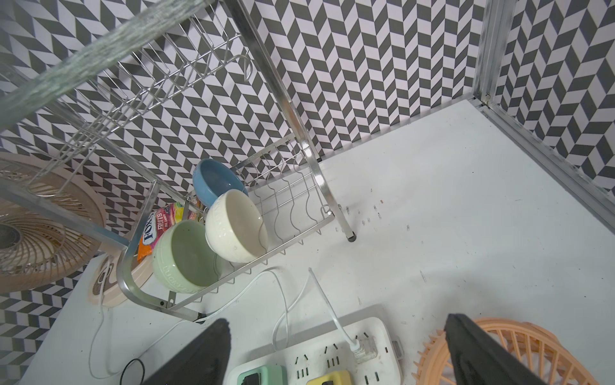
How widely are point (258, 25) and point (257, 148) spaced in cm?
23.0

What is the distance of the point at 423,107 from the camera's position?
1.665 ft

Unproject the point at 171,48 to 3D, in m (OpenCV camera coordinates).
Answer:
(-0.247, -0.240, 0.371)

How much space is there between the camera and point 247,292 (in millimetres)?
385

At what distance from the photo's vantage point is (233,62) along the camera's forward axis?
0.399 metres

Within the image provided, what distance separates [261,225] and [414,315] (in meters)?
0.269

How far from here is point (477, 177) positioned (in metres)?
0.364

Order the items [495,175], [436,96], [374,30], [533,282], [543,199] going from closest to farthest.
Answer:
1. [533,282]
2. [543,199]
3. [495,175]
4. [374,30]
5. [436,96]

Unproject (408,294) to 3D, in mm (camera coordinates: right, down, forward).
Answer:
(130, 125, 298)

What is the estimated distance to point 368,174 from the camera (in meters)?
0.452

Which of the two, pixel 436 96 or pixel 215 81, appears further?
pixel 436 96

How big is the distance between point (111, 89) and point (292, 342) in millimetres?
524

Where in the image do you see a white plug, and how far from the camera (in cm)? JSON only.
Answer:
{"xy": [361, 347], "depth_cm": 26.0}

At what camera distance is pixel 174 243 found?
0.334 metres

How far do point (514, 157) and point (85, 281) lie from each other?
1.027 metres

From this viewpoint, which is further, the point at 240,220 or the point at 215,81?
the point at 215,81

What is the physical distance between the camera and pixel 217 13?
0.352 meters

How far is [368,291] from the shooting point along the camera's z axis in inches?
12.51
